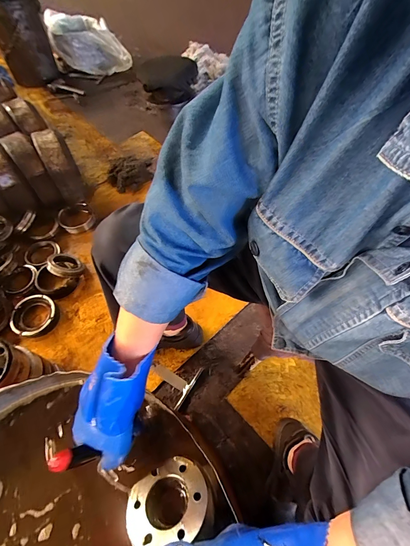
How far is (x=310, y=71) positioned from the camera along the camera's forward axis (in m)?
0.178

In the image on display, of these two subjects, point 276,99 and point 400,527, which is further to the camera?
point 400,527

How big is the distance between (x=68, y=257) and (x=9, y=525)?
660mm

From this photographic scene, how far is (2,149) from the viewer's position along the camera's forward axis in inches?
32.06

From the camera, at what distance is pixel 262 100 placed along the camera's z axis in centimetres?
19.2

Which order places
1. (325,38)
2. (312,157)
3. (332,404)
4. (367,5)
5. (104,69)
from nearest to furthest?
1. (367,5)
2. (325,38)
3. (312,157)
4. (332,404)
5. (104,69)

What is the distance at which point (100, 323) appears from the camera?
0.808 metres

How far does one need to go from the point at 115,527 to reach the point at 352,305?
0.451 metres

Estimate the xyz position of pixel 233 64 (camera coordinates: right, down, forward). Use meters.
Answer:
(0.020, -0.148, 0.199)

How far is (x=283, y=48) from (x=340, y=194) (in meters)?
0.101

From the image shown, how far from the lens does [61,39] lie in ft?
3.281

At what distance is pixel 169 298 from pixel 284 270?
133mm

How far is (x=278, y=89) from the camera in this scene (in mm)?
182

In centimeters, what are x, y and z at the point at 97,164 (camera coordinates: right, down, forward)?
(-41.2, -41.5, 105.1)

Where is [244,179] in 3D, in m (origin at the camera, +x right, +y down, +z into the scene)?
(0.032, -0.077, 0.229)

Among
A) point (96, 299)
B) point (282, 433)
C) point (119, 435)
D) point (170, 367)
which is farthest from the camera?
point (96, 299)

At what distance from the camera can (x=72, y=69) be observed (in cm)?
108.7

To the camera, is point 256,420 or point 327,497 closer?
point 327,497

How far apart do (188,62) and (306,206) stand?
1084 millimetres

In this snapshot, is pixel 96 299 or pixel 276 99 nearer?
pixel 276 99

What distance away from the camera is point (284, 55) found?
0.173 meters

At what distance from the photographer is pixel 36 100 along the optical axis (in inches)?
43.49

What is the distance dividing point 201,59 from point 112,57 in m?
0.335
